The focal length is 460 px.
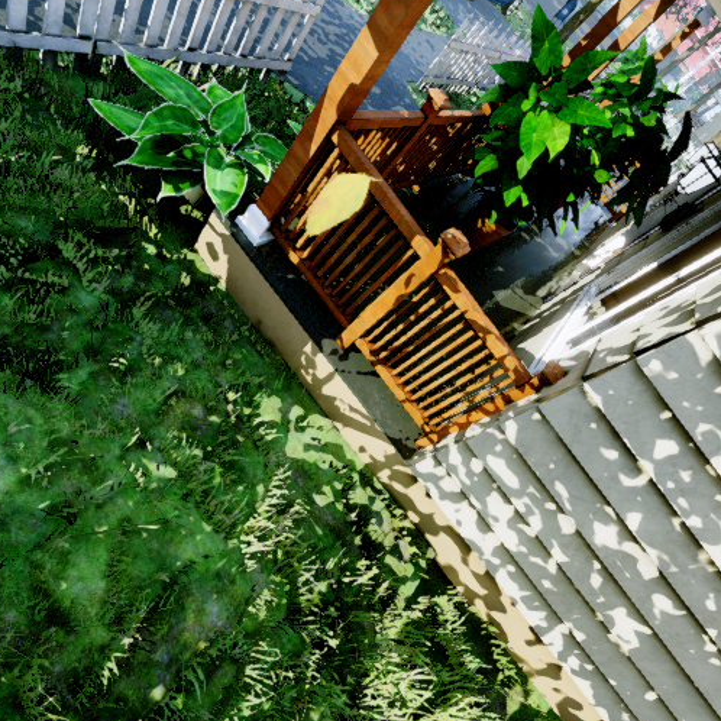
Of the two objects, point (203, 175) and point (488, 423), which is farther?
point (203, 175)

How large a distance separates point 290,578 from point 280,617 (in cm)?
19

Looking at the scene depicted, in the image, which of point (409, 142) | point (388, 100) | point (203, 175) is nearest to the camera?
point (203, 175)

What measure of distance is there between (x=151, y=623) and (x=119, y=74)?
3714 mm

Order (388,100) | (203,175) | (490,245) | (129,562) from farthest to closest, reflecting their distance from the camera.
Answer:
(388,100), (490,245), (203,175), (129,562)

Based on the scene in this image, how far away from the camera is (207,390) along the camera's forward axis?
110 inches

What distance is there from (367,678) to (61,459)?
1946 millimetres

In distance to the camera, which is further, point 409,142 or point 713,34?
point 713,34

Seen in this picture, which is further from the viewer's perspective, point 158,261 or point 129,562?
point 158,261

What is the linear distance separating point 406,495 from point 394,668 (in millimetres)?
972

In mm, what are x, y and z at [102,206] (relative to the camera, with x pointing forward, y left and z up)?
(2999, 1562, 936)

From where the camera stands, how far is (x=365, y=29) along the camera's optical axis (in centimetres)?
209

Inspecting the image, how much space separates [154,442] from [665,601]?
2762 millimetres

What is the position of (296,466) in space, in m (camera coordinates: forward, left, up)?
(2.87, 0.38, -0.66)

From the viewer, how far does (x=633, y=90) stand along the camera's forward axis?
5.30 meters

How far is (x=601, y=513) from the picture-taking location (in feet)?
7.32

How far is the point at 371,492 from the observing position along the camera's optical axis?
3.08 m

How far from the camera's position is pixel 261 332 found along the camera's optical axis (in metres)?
3.20

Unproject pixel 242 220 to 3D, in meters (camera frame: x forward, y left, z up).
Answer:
(2.99, 0.72, 0.87)

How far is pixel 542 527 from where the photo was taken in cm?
248

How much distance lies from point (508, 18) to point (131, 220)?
16051 millimetres

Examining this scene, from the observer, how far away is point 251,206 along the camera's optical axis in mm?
2911

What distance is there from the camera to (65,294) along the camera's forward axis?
2628 mm
